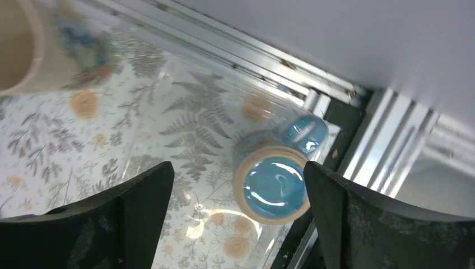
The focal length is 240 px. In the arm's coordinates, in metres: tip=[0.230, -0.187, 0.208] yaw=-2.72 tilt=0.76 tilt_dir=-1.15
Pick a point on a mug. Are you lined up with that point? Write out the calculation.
Mug: pixel (271, 154)
Where the gripper would land if lowered vertically: (240, 134)
Error right in the picture: about 0.030 m
Error up in the picture: about -0.007 m
Picture right, in the arm's axes = (cos(yaw), sin(yaw)) = (cos(-2.72), sin(-2.72)) = (-0.912, -0.409)
Picture up, in the arm's axes = (-sin(yaw), cos(yaw)) = (0.409, -0.912)
Move = error right * picture right + error up * picture up = 0.030 * (-0.912, -0.409) + (-0.007) * (0.409, -0.912) = (-0.030, -0.006) m
New position = tip + move = (0.230, -0.187) + (-0.030, -0.006) = (0.200, -0.193) m
Distance to move = sqrt((-0.030)^2 + (-0.006)^2) = 0.031 m
Lined up (within 0.02 m)? 0.031 >= 0.02, so no
